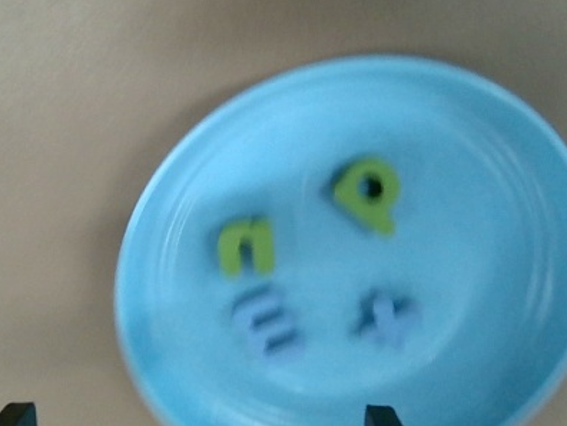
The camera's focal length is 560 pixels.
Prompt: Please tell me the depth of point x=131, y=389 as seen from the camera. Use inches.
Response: Somewhere near 10.5 in.

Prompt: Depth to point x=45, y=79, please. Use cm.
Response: Depth: 21.6 cm.

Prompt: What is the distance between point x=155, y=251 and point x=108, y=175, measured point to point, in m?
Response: Approximately 0.038 m.

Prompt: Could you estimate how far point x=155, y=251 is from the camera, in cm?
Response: Close to 23.2 cm.

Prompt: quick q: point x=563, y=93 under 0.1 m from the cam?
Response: No.

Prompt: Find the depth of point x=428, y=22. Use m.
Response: Roughly 0.225 m.

